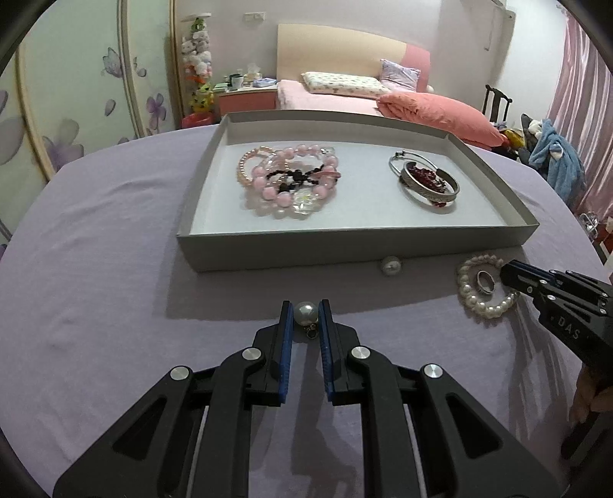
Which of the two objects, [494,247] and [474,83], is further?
[474,83]

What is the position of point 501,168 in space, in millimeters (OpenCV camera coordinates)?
(378, -156, 320)

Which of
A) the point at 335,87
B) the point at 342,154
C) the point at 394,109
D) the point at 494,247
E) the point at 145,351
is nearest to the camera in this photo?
the point at 145,351

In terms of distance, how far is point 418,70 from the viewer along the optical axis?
1.58m

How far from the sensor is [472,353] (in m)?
0.11

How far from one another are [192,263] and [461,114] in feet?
4.66

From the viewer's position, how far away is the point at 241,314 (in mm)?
125

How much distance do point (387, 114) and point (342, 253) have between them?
1435mm

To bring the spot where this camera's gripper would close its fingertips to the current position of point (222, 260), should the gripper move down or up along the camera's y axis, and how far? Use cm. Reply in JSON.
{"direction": "up", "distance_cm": 2.8}

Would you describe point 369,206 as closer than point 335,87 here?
Yes

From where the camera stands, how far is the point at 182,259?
144 mm

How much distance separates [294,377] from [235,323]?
43 mm

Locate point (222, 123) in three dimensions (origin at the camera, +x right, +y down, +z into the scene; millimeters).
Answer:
(-91, -135, 217)

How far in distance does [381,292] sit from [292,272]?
0.06 metres

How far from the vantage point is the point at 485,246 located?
6.44 inches

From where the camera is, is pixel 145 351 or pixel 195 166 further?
pixel 195 166

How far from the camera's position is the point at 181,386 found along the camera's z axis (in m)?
0.06

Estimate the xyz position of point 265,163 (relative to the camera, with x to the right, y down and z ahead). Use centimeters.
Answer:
(-3.7, -7.7, 20.1)

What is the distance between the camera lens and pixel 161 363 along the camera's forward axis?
10.0 cm

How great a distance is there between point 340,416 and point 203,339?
0.08 m

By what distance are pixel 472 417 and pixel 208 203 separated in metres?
0.20

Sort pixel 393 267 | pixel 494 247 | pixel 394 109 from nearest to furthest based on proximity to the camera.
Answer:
pixel 393 267 → pixel 494 247 → pixel 394 109

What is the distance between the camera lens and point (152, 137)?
0.28 m

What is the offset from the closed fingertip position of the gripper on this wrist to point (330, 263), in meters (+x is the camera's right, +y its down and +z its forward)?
(0.015, -0.026, 0.016)

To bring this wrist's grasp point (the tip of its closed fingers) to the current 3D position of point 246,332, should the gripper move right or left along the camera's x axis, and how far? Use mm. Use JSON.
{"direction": "left", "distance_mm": 31}

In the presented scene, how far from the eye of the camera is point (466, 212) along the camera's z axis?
20.3cm

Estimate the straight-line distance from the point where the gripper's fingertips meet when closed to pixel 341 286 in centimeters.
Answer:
2.7
